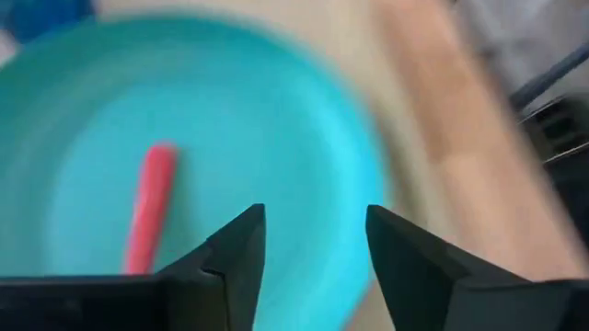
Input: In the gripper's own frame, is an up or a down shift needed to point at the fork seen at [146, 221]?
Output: down
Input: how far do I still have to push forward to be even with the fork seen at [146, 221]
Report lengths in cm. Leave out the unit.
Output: 6.7
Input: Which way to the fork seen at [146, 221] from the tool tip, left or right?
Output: left
